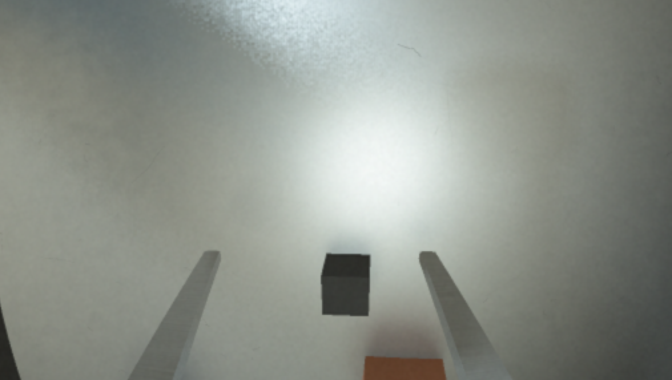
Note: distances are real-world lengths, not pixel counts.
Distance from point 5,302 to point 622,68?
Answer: 398 mm
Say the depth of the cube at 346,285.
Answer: 148 mm
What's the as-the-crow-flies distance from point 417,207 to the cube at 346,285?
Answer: 42 mm
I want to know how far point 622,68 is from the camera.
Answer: 127 mm
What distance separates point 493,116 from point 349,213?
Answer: 69 mm
